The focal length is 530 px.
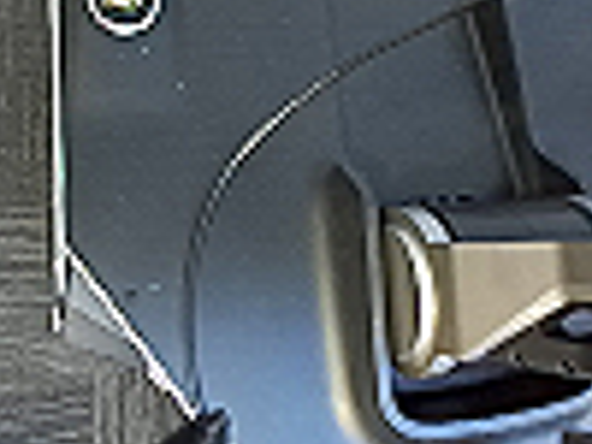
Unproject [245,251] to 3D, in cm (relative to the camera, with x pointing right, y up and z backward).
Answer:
(-3.9, -2.3, -41.1)

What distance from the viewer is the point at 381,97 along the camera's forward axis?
507mm

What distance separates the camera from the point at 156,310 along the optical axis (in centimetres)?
38.5

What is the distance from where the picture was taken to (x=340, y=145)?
0.450 metres

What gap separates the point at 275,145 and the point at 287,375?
18.2 centimetres

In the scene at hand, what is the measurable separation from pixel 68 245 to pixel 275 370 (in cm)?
17.6

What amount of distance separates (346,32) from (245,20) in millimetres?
117

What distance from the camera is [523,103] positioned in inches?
20.30

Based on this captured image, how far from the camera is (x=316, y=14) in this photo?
0.467 metres

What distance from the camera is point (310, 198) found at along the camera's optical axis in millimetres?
433

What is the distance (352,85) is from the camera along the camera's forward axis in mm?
501

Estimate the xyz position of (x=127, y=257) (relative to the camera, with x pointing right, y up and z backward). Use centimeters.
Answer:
(-12.3, -2.6, -38.6)

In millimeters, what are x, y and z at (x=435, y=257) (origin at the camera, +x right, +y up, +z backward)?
(91, -23, -350)

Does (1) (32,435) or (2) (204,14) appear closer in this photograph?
(2) (204,14)

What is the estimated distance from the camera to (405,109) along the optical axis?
51.1 cm

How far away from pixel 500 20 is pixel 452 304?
341mm

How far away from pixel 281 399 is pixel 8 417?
400mm

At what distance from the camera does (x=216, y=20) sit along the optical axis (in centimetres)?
43.8

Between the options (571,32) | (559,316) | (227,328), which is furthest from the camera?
(571,32)

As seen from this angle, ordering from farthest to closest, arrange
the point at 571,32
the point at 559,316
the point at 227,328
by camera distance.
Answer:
the point at 571,32 > the point at 227,328 > the point at 559,316

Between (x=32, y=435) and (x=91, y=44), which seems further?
(x=32, y=435)

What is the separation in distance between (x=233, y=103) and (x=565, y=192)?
315 millimetres

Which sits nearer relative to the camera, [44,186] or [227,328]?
[227,328]
